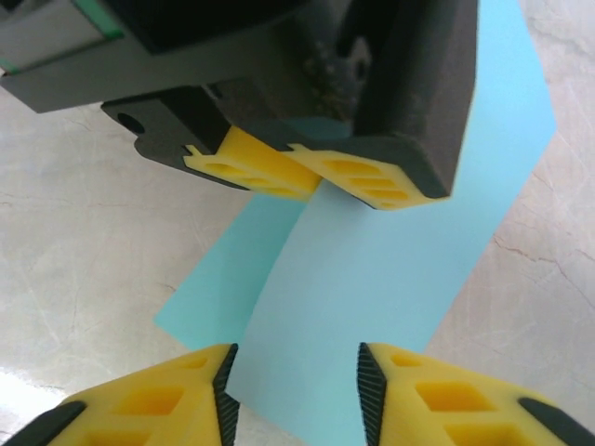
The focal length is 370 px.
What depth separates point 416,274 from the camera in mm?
157

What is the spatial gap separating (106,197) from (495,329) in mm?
173

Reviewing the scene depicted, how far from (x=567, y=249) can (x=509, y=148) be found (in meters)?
0.06

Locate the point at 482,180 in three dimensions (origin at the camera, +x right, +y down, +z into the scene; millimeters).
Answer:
(90, -21, 172)

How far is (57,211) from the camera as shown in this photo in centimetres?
12.8

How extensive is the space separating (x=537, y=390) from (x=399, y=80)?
0.588 feet

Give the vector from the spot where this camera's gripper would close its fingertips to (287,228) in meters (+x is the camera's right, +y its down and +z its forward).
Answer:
(-0.004, -0.034, 0.055)

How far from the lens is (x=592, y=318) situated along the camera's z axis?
17.9 centimetres

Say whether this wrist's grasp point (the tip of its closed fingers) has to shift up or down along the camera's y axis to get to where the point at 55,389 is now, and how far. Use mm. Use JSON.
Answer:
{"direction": "down", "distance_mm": 20}

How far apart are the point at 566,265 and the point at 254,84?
19.8 cm

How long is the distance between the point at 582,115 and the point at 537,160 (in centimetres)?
4.2

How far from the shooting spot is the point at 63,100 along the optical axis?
0.07m

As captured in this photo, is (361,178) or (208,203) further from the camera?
(208,203)

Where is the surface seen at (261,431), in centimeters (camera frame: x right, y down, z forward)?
(-1.2, 7.7, 13.5)

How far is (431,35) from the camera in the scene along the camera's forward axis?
53 mm

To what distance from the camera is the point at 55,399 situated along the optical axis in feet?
0.40

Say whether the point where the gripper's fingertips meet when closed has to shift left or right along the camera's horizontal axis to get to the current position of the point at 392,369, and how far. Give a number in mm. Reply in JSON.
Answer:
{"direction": "right", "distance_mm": 18}

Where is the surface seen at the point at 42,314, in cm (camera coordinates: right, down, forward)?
(-8.5, 3.1, 12.3)

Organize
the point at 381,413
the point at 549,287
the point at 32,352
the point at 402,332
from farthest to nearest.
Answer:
the point at 549,287, the point at 402,332, the point at 32,352, the point at 381,413

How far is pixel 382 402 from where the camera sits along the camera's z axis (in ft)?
0.23

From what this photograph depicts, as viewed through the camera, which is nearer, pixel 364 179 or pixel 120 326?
pixel 364 179

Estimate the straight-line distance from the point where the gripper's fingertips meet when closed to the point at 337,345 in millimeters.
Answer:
53

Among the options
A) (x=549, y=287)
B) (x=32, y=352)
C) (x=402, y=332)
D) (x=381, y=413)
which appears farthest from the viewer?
(x=549, y=287)

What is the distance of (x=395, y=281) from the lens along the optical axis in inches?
6.04

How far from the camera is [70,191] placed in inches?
5.12

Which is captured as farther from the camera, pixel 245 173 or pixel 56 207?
pixel 56 207

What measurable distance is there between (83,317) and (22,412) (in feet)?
0.11
